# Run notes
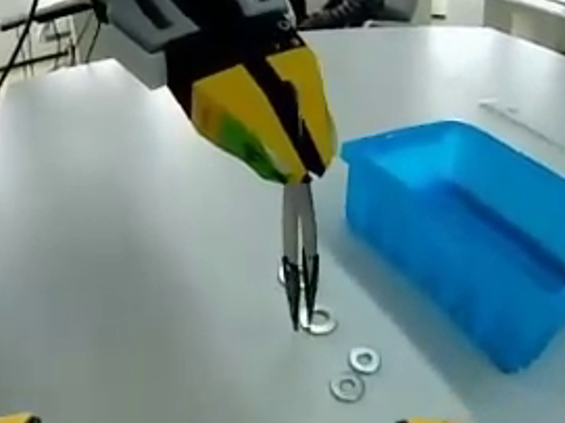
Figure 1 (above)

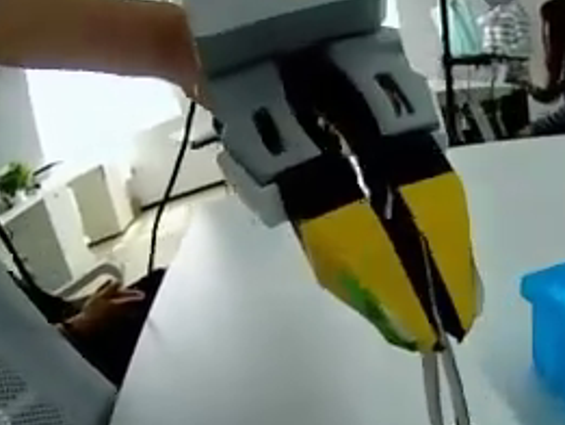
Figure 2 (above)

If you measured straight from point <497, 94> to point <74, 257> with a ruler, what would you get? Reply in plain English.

About 3.017 meters, straight-line.

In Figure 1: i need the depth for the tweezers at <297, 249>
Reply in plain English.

About 0.183 meters from the camera.

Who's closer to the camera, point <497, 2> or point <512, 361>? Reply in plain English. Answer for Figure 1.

Pretty sure it's point <512, 361>.

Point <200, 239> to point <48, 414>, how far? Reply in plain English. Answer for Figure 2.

Close to 0.355 meters.

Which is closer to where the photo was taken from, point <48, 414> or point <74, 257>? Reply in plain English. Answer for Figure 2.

Point <48, 414> is nearer.

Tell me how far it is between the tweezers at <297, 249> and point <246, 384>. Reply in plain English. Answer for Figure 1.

Somewhere around 0.066 meters.

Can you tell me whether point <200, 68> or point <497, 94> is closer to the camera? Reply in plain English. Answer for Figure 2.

The closer one is point <200, 68>.

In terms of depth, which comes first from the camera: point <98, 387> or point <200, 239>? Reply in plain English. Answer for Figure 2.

I'd say point <98, 387>.

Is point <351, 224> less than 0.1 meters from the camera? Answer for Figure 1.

no

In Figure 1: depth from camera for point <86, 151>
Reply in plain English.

0.387 meters.

